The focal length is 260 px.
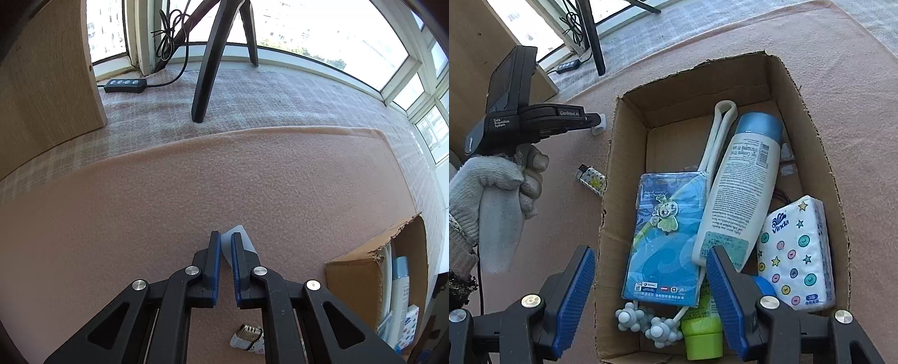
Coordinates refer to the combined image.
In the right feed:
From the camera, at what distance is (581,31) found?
445 mm

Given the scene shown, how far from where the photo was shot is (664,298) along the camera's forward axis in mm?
176

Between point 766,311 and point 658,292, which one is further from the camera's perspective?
point 658,292

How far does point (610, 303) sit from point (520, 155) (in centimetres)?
17.1

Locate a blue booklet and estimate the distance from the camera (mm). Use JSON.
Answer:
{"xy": [669, 236], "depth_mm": 200}

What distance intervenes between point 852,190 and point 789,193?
63 mm

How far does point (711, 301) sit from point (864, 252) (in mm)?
136

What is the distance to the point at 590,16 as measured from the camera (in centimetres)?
37.1

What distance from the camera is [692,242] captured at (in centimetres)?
19.4

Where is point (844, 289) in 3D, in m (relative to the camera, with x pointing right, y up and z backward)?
(0.104, -0.063, -0.123)

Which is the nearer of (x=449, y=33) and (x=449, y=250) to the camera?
(x=449, y=250)

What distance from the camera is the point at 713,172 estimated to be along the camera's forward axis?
0.225 metres

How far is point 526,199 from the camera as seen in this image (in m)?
0.237

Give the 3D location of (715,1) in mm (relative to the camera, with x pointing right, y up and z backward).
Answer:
(90, 348, -415)

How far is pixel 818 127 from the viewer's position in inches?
9.19

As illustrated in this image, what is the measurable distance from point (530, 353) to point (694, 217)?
0.532ft

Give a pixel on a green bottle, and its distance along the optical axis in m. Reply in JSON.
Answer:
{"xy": [703, 335], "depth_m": 0.164}

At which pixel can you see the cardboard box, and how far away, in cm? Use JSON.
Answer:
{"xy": [824, 161], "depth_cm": 15.7}

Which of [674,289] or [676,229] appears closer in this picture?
[674,289]

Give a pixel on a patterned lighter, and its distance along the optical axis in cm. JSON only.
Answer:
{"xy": [592, 179], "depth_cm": 30.5}

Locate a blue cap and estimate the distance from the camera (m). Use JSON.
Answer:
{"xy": [760, 126], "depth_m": 0.215}

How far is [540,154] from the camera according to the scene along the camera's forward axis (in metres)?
0.256

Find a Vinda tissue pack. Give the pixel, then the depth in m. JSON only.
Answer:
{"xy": [797, 254], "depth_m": 0.150}
